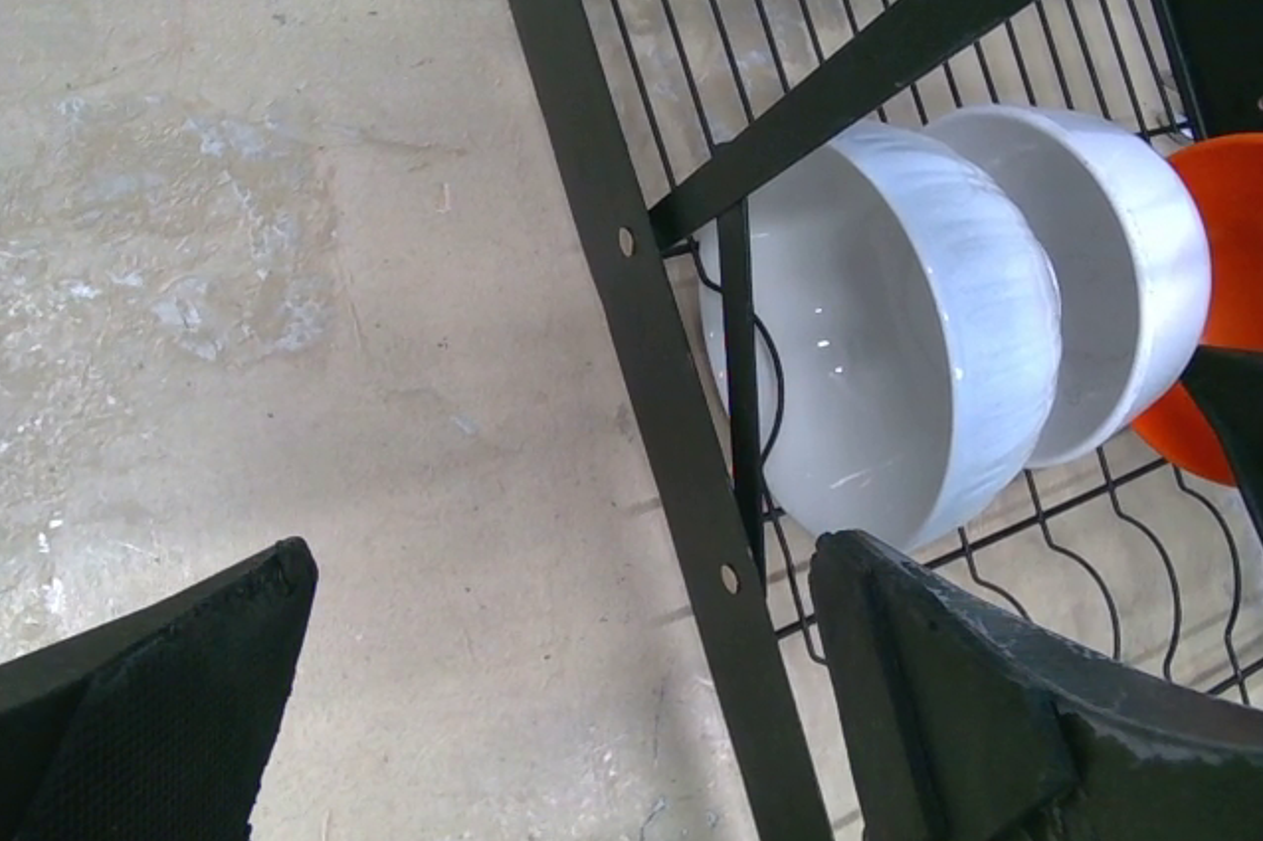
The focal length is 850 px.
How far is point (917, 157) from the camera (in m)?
0.195
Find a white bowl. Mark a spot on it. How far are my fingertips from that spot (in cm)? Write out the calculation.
Where the fingertips would meet: at (577, 552), depth: about 14.8 cm
White bowl: at (1095, 190), depth: about 21.5 cm
Ahead = object depth - fingertip depth = 21.5 - 14.8 = 6.7 cm
Right of the fingertips: about 12.8 cm
Down from the fingertips: about -8.0 cm
Straight-line distance = sqrt(ahead^2 + right^2 + down^2) = sqrt(6.7^2 + 12.8^2 + (-8.0)^2) = 16.5 cm
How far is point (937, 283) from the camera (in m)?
0.178
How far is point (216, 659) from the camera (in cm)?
11.1
